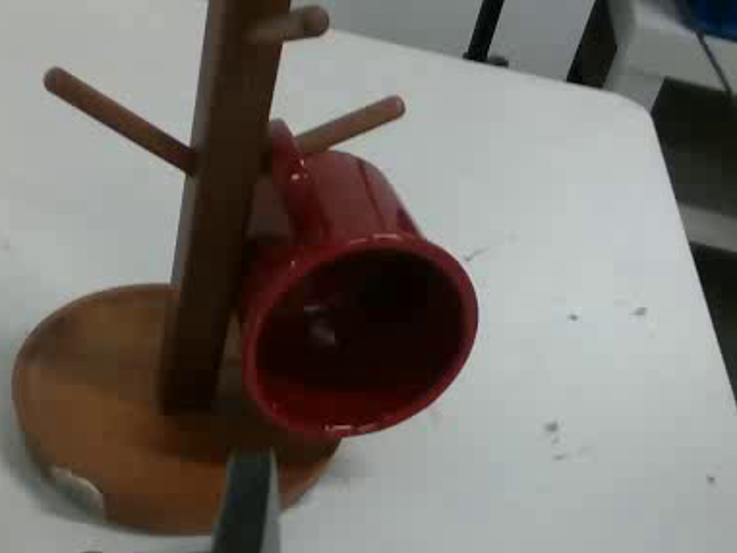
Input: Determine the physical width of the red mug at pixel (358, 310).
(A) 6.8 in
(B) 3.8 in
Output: B
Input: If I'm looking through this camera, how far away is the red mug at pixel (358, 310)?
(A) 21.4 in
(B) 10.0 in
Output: A
